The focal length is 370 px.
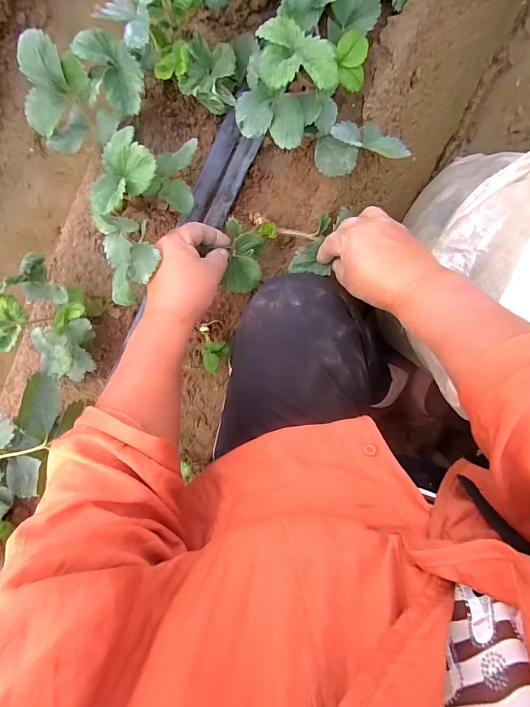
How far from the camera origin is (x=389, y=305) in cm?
32.9

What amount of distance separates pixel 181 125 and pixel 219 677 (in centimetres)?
52.2

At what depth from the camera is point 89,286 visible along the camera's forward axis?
487 mm

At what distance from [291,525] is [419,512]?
110 mm

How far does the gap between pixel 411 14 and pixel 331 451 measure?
48.3cm

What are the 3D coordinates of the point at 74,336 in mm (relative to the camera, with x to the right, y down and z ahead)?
(-227, -20, 440)

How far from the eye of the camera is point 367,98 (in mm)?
429

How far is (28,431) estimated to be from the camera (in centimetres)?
37.2

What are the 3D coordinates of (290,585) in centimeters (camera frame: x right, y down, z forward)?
(1.3, 12.0, 19.2)

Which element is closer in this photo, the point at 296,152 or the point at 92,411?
the point at 92,411

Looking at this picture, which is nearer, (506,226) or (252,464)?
(252,464)

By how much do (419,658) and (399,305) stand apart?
9.48 inches

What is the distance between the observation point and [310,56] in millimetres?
346

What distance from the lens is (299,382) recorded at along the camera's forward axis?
0.36 m

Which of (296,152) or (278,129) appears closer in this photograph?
(278,129)

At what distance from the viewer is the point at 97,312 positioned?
484mm

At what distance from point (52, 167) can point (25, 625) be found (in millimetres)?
849

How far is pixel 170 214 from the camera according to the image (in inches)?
18.62

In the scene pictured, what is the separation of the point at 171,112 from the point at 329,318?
12.79 inches

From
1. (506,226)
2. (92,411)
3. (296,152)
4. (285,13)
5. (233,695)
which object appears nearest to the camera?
(233,695)

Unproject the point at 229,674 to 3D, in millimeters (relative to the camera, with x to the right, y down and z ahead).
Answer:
(-15, 137, 158)

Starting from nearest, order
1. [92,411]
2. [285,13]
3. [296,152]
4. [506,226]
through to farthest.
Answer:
[92,411]
[285,13]
[506,226]
[296,152]

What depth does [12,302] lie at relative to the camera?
1.352 ft
